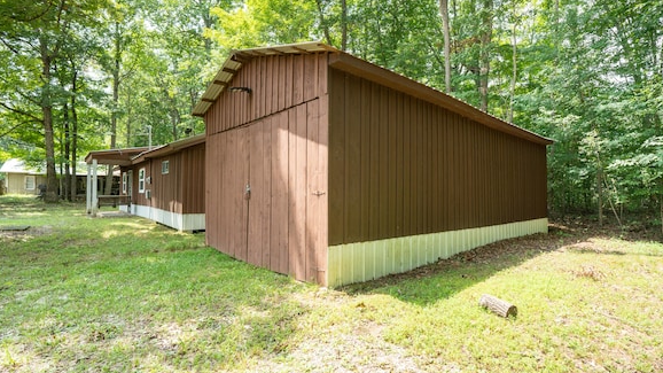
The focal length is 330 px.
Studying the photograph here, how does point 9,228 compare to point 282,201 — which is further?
point 9,228

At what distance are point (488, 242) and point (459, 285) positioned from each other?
11.6ft

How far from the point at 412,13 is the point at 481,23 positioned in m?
3.94

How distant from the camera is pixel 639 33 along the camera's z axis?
8778 mm

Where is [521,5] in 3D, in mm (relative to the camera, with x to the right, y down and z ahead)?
(6851, -6534, 11585)

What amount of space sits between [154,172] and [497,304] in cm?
1290

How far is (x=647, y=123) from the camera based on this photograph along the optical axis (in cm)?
869

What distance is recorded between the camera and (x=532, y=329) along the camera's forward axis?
121 inches

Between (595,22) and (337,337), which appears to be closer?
(337,337)

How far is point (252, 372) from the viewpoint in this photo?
8.35 feet

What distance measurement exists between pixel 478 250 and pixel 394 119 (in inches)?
140

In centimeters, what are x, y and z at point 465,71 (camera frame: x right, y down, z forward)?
(682, -585, 1651)

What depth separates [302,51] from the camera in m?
4.61

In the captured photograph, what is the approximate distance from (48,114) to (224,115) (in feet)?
54.6

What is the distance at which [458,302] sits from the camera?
12.2 ft

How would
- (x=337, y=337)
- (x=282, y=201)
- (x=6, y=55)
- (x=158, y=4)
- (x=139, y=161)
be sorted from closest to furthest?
(x=337, y=337)
(x=282, y=201)
(x=6, y=55)
(x=139, y=161)
(x=158, y=4)

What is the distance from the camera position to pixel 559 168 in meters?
11.2

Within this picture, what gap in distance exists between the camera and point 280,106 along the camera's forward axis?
17.1 feet

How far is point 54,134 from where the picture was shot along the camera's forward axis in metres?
20.1

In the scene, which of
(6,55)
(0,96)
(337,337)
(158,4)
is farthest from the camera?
(158,4)

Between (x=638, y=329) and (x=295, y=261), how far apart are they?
390cm

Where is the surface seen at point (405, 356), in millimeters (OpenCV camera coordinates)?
(612, 1396, 2705)

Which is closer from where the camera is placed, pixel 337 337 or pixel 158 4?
pixel 337 337
